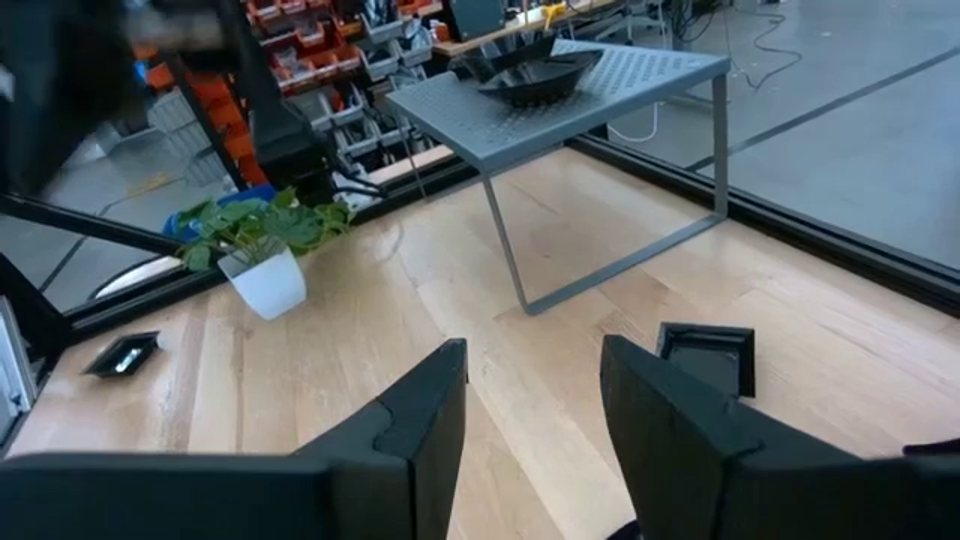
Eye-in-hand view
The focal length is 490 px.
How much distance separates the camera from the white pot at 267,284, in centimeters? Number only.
51.2

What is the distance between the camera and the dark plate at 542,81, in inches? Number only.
15.5

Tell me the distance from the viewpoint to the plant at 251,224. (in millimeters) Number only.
490

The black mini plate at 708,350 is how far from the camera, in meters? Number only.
0.344

